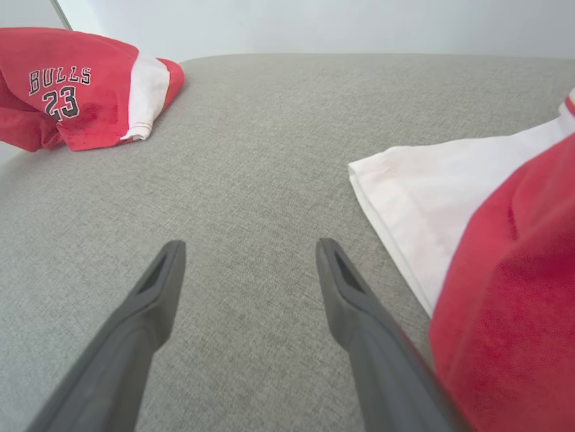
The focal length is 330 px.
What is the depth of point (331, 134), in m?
0.21
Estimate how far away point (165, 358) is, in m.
0.14
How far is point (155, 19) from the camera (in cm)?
77.2
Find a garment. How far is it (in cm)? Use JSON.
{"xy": [57, 87], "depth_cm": 31.0}
